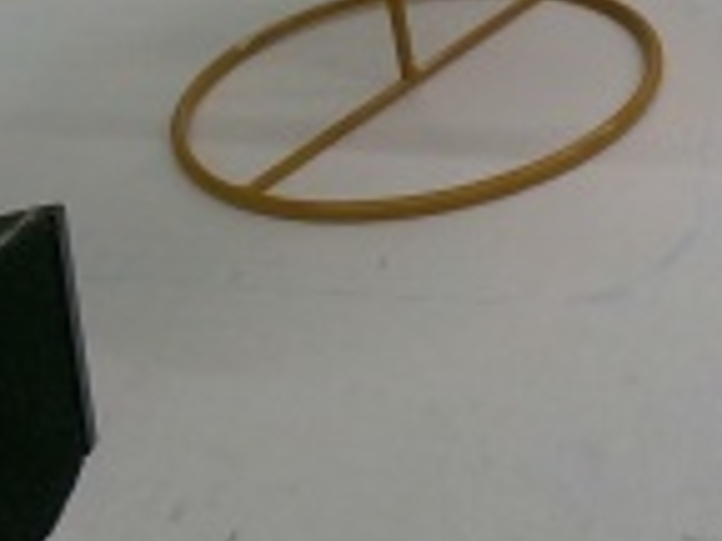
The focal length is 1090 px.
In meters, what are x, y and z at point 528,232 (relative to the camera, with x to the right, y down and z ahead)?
(0.043, -0.010, 0.272)

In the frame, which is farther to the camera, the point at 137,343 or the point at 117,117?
the point at 117,117

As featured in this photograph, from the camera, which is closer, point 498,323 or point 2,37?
point 498,323

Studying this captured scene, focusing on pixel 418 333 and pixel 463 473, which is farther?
pixel 418 333

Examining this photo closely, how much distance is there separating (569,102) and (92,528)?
183 millimetres

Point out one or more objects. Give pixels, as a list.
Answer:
- base ring (413, 97)

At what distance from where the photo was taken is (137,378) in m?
0.257

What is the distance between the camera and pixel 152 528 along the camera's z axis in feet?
0.714

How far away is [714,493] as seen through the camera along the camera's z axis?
196mm

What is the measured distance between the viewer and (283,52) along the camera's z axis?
0.392 metres

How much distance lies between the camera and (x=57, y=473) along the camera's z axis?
9.4cm

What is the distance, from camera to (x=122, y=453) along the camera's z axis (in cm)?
23.7

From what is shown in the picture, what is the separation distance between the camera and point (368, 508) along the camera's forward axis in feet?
0.691

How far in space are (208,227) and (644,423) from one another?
0.140 m

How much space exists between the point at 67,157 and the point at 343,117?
0.297 ft

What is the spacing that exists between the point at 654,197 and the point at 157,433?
0.438ft

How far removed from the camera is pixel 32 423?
89mm

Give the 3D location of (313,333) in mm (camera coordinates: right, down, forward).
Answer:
(-10, 14, 258)
